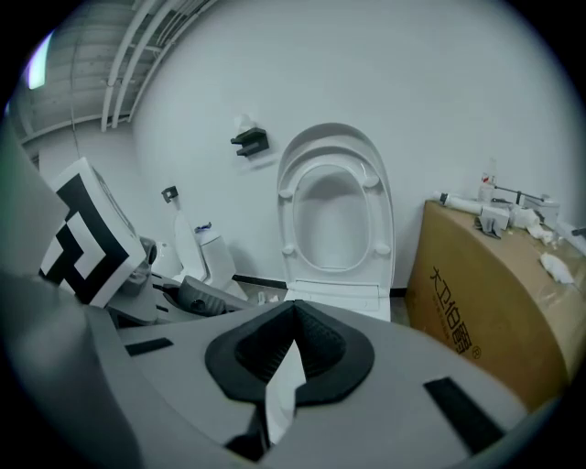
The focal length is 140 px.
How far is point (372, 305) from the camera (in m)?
0.385
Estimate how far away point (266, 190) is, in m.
0.774
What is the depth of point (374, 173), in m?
0.312
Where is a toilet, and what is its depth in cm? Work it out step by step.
Pixel: (336, 232)
Endpoints: (279, 222), (392, 222)
Size in pixels = 392 - 279 = 113 px
Actual size ~ 34.8 cm
Distance from the camera = focal length * actual size / size in pixels = 140 * 34.8 / 113 = 43.1 cm
